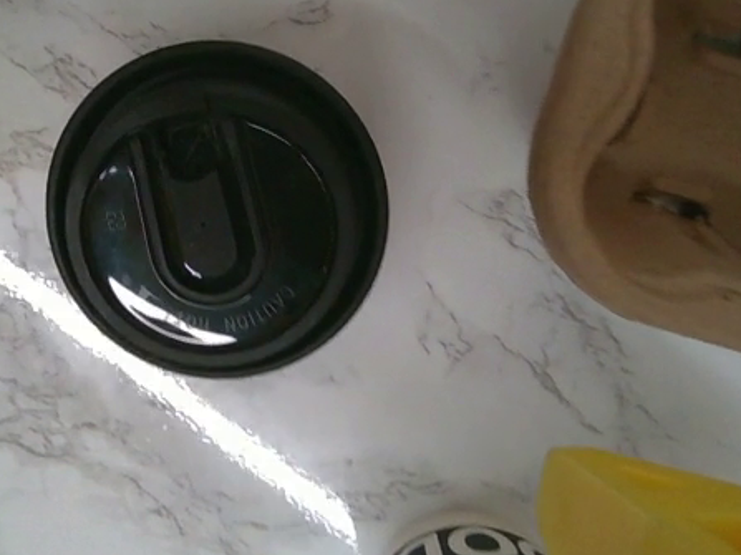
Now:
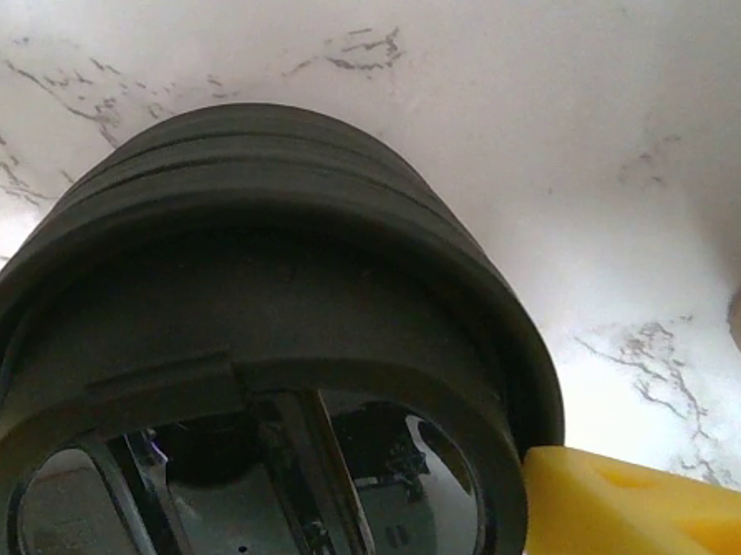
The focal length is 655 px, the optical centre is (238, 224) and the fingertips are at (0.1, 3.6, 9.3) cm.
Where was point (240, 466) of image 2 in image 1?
[204, 171]
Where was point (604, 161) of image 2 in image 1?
[459, 78]
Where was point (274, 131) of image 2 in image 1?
[250, 43]
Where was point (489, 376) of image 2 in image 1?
[340, 158]
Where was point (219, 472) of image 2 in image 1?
[194, 174]
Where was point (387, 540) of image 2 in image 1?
[279, 226]
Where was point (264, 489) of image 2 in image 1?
[216, 186]
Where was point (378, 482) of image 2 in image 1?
[274, 185]
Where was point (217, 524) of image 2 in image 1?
[191, 206]
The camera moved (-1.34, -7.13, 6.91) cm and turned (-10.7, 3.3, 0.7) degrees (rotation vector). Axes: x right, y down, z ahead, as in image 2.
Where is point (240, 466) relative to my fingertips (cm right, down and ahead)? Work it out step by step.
In image 1: (204, 171)
Lens distortion: small
With the camera's turn undone = (204, 171) rotated by (10.7, -3.3, -0.7) degrees = (163, 45)
Shift in y = 45 - 466 = -421 px
Pixels from centre = 45 - 224 = -179 px
Depth = (focal length * move down - pixels from centre * move ahead) / shift = (655 * (-7.13) - (-179) * 6.91) / (-421) = (-4670.15 - (-1236.89)) / (-421) = -3433.26 / (-421) = 8.2 cm
Right of the camera = (x - centre x) * depth / focal length = (240 - 238) * 8.2 / 655 = 0.0 cm
Down from the camera = (y - centre y) * depth / focal length = (466 - 224) * 8.2 / 655 = 3.0 cm
Offset = (right, down, depth) - fingertips = (0.0, 3.0, 8.2) - (0.1, 3.6, 9.3) = (-0.1, -0.6, -1.1) cm
Between the fingers? maybe
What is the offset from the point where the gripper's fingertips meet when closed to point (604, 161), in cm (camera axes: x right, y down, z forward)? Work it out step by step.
In image 1: (459, 78)
Lens distortion: small
With the camera's turn undone = (459, 78) rotated by (10.7, -3.3, -0.7) degrees = (427, -56)
Shift in y = -56 - 161 = -217 px
Pixels from centre = -56 - 224 = -280 px
Depth = (focal length * move down - pixels from centre * move ahead) / shift = (655 * (-7.13) - (-280) * 6.91) / (-217) = (-4670.15 - (-1934.8)) / (-217) = -2735.35 / (-217) = 12.6 cm
Right of the camera = (x - centre x) * depth / focal length = (604 - 238) * 12.6 / 655 = 7.0 cm
Down from the camera = (y - centre y) * depth / focal length = (161 - 224) * 12.6 / 655 = -1.2 cm
Offset = (right, down, depth) - fingertips = (7.0, -1.2, 12.6) - (0.1, 3.6, 9.3) = (6.9, -4.8, 3.3) cm
Between the fingers? no
